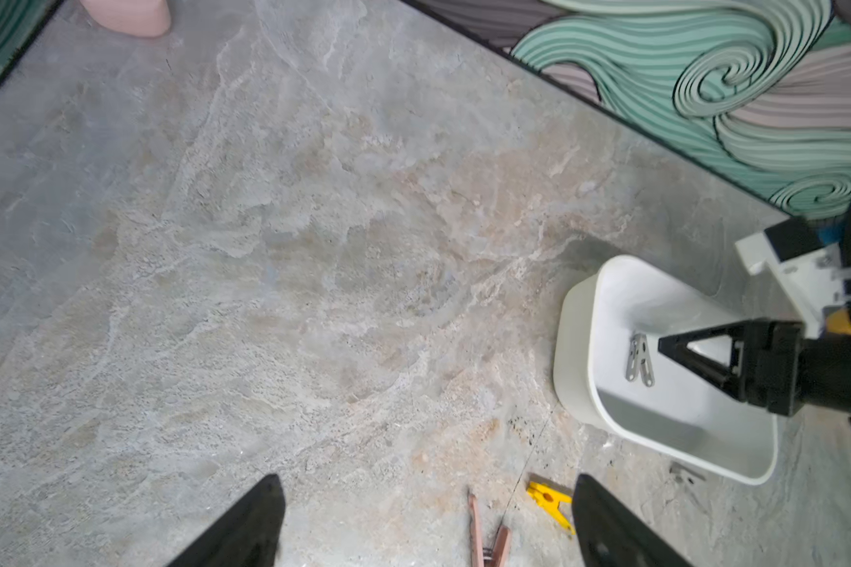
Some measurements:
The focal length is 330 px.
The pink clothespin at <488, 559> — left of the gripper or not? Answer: No
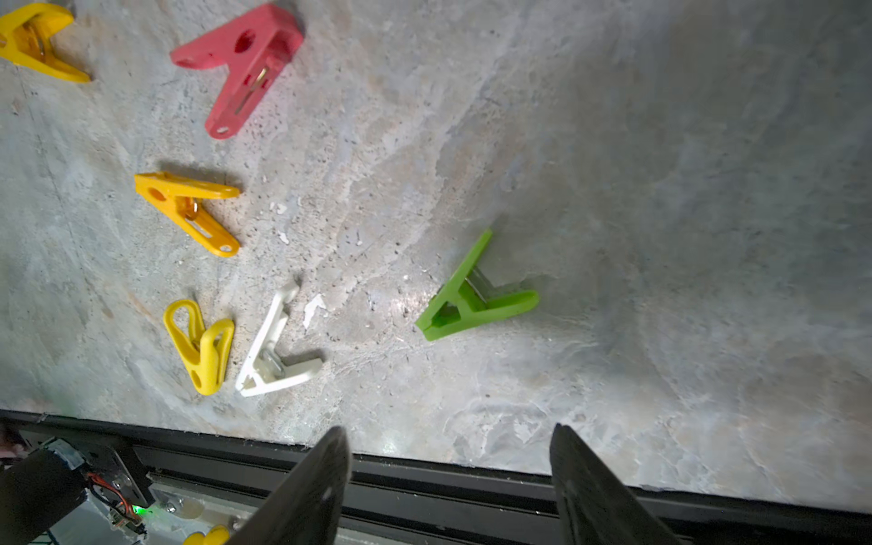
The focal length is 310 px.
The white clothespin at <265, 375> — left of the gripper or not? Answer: Yes
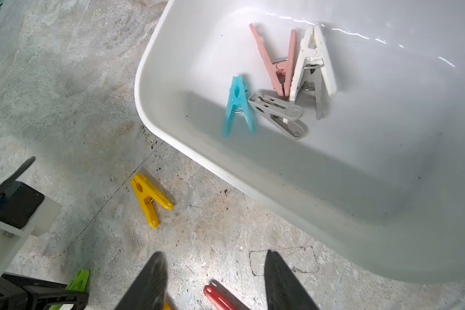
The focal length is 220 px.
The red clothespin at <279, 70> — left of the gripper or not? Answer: No
